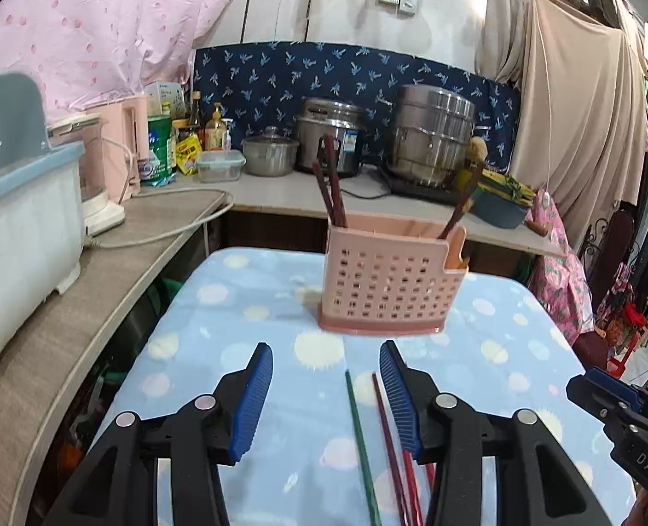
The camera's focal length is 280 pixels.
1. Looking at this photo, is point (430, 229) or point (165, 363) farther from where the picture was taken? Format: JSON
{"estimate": "point (430, 229)"}
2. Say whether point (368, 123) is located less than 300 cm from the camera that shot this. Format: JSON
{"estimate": true}
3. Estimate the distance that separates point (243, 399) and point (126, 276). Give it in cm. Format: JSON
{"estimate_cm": 33.0}
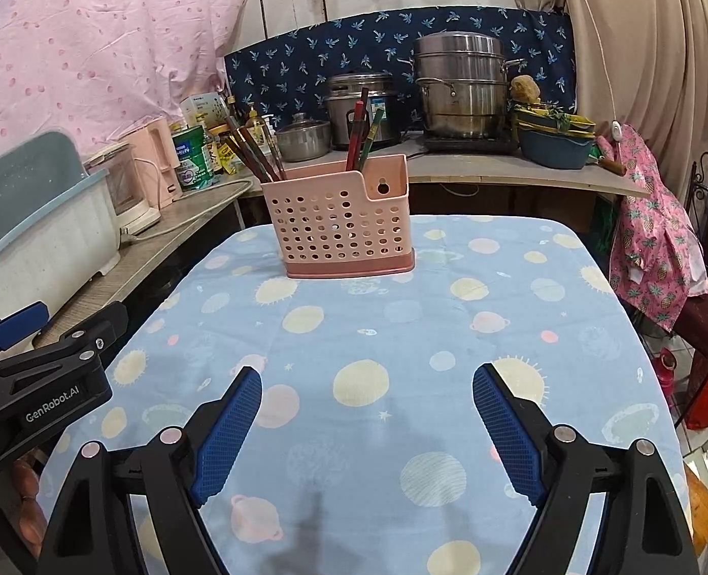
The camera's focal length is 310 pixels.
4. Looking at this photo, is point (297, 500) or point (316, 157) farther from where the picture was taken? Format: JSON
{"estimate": "point (316, 157)"}
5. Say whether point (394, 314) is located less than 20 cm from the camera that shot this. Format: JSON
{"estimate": false}
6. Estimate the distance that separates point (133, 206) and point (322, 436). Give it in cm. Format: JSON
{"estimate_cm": 68.7}
